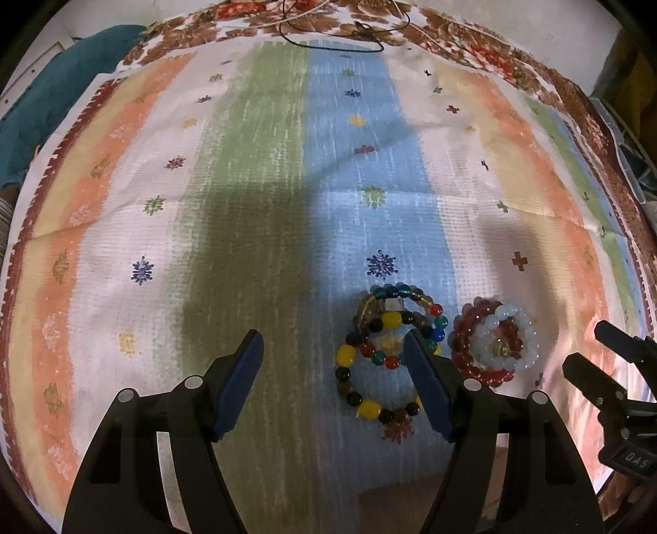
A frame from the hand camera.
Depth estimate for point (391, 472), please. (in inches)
I'd estimate 5.0 inches.
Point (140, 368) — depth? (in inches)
Estimated at 5.1 inches.
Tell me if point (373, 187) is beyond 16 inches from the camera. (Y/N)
N
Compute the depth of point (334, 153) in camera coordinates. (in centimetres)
It's roughly 21.4 centimetres from the lens.
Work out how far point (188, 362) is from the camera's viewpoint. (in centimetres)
About 13.8 centimetres.
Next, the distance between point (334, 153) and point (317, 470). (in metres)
~0.250 metres
